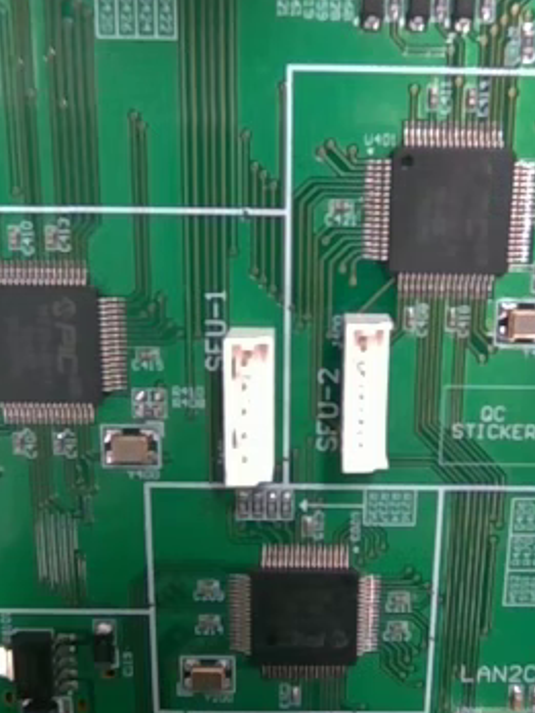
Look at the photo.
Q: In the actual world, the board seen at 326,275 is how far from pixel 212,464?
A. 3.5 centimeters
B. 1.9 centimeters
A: B
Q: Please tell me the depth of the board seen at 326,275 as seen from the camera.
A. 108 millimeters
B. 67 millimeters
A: B
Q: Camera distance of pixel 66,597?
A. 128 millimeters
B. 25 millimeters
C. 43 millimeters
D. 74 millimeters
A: D
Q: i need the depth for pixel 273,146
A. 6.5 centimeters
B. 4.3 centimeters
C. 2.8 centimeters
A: A
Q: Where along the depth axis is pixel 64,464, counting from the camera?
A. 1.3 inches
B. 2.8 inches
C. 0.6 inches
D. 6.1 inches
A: B
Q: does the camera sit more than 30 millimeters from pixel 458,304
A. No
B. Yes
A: B
